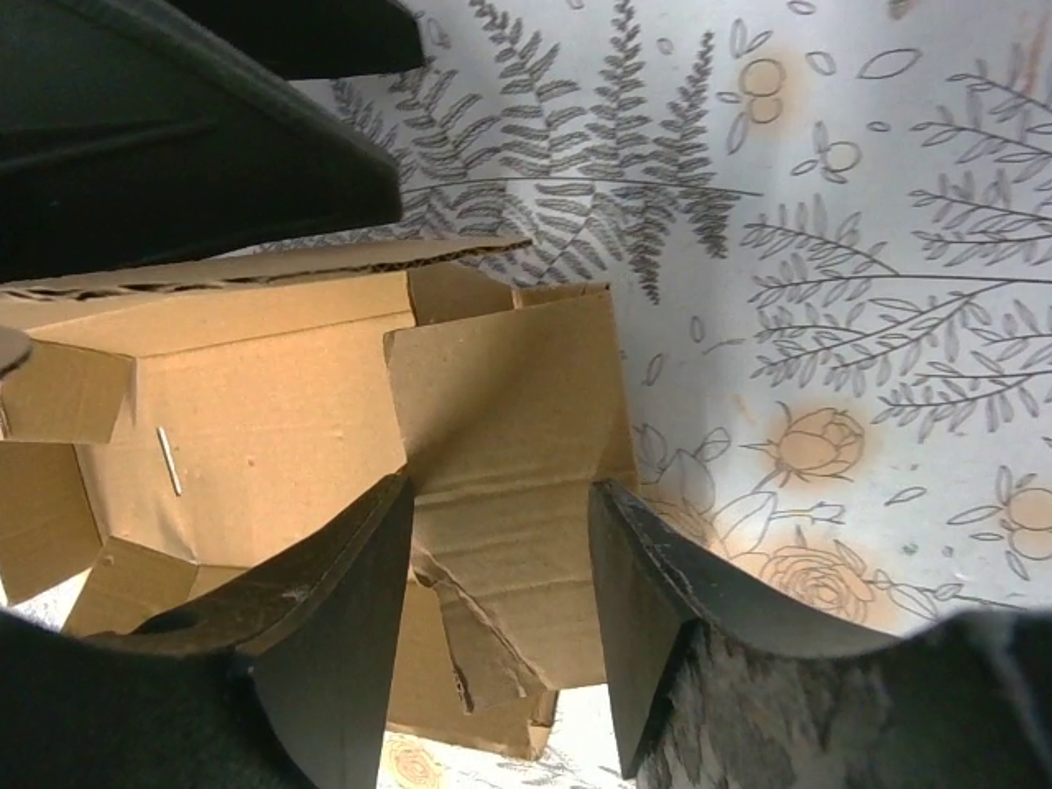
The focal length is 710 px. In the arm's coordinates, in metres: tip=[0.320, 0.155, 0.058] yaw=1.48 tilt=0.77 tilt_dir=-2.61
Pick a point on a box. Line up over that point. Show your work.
Box: at (237, 382)
Where the gripper would land: (499, 490)
Gap right in the picture ~ -0.128 m
Gap up in the picture ~ -0.001 m
Picture right, in the arm's axes = (cos(yaw), sin(yaw)) = (cos(1.48), sin(1.48)) = (0.091, 0.996)
Picture up, in the arm's axes = (-sin(yaw), cos(yaw)) = (-0.996, 0.091)
Move = gap right * picture right + gap up * picture up = -0.128 * (0.091, 0.996) + (-0.001) * (-0.996, 0.091) = (-0.011, -0.128) m
New position = tip + move = (0.320, 0.155) + (-0.011, -0.128) = (0.309, 0.027) m
Length of the move = sqrt((-0.011)**2 + (-0.128)**2) = 0.128 m
Already lined up (within 0.02 m)? 0.128 >= 0.02, so no
